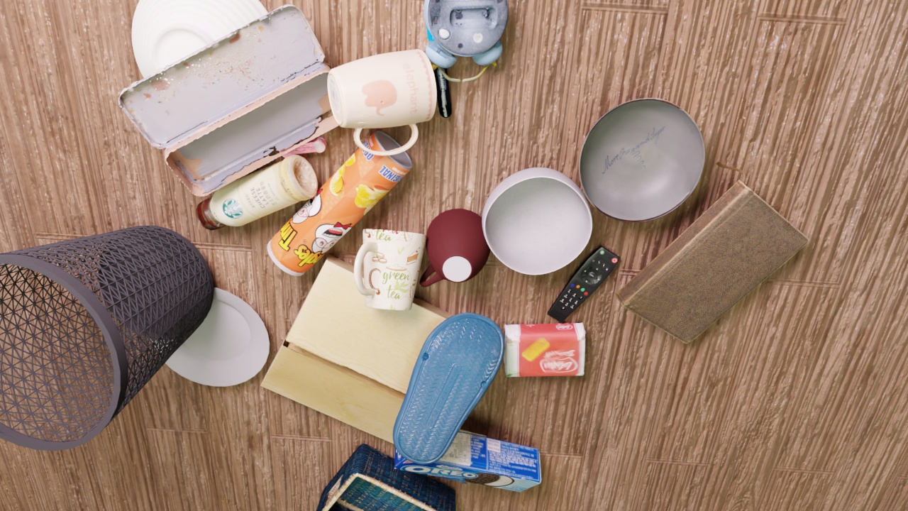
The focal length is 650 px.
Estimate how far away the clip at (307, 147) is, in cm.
81.1
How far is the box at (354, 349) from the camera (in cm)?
92.7
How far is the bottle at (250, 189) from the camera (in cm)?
81.6
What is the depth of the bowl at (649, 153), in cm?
78.1
